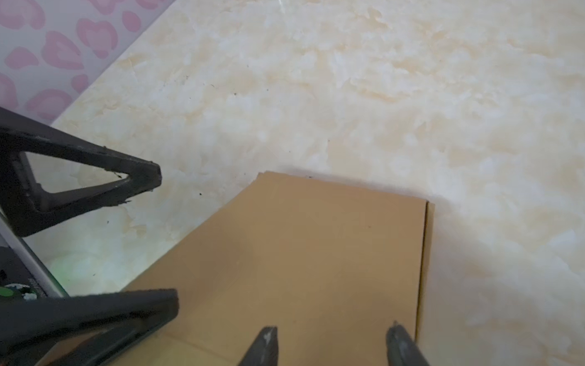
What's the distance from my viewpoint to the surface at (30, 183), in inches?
Close to 6.6 inches.

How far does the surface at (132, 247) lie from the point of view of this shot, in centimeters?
About 34.0 centimeters.

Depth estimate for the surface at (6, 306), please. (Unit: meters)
Its depth is about 0.093 meters.

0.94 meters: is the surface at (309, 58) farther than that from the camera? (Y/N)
N

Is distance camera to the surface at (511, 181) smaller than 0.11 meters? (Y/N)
N

